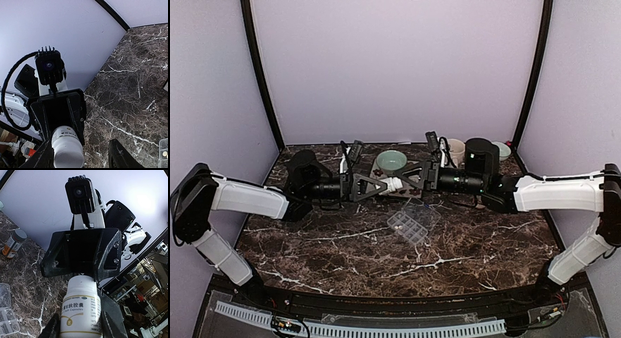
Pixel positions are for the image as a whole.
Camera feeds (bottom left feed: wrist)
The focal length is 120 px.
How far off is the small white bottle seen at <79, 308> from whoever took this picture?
The camera is 0.081 m from the small white bottle seen at <79, 308>.
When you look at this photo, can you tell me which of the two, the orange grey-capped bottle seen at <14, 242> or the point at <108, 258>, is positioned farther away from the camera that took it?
The orange grey-capped bottle seen at <14, 242> lies farther out.
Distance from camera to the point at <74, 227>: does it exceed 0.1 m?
yes
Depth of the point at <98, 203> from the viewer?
I'd say 0.172 m.
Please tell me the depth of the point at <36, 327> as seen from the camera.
I'd say 0.283 m.
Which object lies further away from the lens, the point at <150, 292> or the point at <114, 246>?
My answer is the point at <150, 292>.
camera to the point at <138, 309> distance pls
Maybe 3.045 m.
